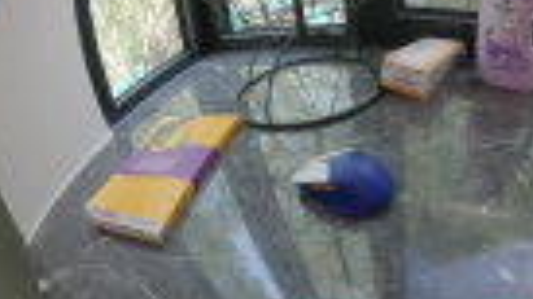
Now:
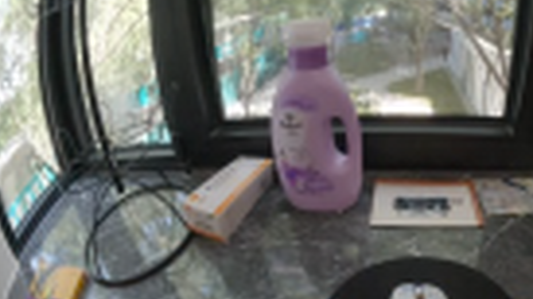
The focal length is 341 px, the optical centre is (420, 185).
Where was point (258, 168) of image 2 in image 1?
[452, 46]
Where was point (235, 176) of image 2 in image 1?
[433, 47]
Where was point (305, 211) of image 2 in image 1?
[495, 87]
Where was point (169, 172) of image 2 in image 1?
[333, 48]
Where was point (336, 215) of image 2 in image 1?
[524, 94]
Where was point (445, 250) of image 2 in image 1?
out of view
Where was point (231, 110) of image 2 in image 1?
out of view
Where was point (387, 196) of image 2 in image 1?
out of view
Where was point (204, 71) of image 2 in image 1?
out of view
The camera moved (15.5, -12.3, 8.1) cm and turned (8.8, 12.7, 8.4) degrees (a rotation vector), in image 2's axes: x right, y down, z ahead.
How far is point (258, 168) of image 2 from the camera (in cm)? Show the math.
Same point in image 1: (452, 46)
Lens distortion: too large to triangulate
Estimated depth ≈ 49.6 cm
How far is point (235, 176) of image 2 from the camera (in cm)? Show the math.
Same point in image 1: (433, 47)
Lens distortion: too large to triangulate
Estimated depth ≈ 46.8 cm
